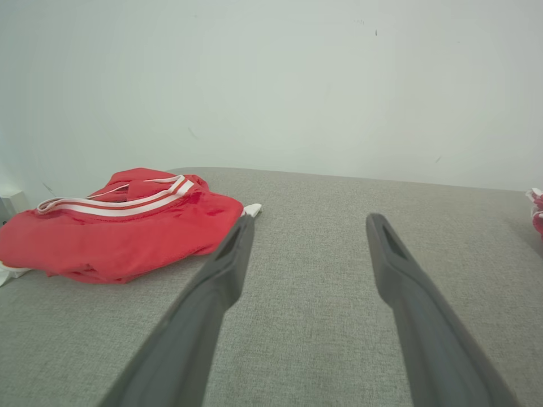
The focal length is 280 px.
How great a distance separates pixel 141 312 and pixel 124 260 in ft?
0.157

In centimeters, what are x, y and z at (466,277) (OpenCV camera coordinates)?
(19.2, 7.3, 24.3)

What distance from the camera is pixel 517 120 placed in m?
0.528

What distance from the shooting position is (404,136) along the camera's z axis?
0.597 m

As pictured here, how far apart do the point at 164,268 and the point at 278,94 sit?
47.2cm

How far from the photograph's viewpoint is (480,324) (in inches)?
7.98

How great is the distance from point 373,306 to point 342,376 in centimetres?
6.7

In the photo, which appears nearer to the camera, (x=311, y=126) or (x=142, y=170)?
(x=142, y=170)

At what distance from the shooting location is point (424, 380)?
0.056 meters

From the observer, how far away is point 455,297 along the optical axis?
22.7 cm

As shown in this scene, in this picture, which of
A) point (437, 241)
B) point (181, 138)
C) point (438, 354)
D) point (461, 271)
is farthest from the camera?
point (181, 138)

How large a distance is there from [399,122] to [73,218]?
23.63 inches

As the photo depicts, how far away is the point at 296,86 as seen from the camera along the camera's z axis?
23.78 inches

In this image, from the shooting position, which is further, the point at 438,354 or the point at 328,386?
the point at 328,386

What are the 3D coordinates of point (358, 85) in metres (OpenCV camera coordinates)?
(0.185, -0.253, 0.575)

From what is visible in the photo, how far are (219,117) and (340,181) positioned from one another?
0.361 metres

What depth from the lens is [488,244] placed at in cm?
28.4

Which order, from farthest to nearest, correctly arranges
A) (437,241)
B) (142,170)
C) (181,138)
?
(181,138)
(142,170)
(437,241)

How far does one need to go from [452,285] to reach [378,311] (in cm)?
8.3

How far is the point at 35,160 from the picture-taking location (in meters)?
0.834

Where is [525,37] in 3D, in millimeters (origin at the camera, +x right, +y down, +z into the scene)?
(490, -326, 466)

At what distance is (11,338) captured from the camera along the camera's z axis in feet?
0.759

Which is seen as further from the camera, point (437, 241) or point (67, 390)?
point (437, 241)
